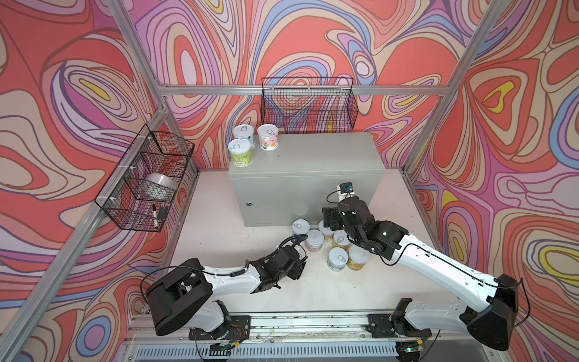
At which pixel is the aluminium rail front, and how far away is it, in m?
(283, 328), 0.762 m
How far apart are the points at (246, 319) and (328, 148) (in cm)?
66.7
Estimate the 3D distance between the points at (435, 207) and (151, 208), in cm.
119.1
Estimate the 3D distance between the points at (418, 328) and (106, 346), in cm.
91.0
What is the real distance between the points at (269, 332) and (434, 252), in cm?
57.7
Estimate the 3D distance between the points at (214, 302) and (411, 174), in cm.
117.5
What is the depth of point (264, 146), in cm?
79.9
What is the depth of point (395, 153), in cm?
122.1
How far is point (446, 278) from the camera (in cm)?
44.6
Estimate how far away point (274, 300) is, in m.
0.802
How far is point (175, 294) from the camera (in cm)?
45.5
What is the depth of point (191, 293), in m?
0.434
